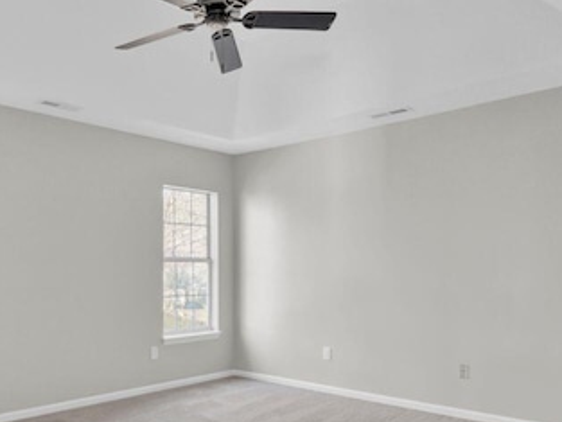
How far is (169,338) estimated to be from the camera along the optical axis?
5565 mm

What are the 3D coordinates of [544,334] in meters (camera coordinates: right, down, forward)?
(1.91, 0.94, 4.57)

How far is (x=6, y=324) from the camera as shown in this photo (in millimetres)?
4232

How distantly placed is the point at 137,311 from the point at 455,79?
325 centimetres

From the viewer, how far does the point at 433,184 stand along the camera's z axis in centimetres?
519

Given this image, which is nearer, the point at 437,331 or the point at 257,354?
the point at 437,331

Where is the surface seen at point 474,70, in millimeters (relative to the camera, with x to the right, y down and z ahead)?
(1293, -939, 4411)

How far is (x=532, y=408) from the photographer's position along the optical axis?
4.55 meters

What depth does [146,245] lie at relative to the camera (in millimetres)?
5443

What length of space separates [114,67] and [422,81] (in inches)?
90.0

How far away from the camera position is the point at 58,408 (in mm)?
4496

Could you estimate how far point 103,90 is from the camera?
14.6 feet

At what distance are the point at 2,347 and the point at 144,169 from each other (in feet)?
7.07

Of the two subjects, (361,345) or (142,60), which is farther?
(361,345)

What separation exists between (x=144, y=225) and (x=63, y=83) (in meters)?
1.69

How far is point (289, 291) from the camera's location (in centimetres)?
596

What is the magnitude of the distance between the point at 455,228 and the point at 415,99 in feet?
3.64

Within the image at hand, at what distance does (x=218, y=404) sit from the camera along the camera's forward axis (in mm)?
4922

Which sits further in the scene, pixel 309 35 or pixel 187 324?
pixel 187 324

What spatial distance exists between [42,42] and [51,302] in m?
2.05

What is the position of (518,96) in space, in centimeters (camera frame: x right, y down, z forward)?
(174, -83, 486)
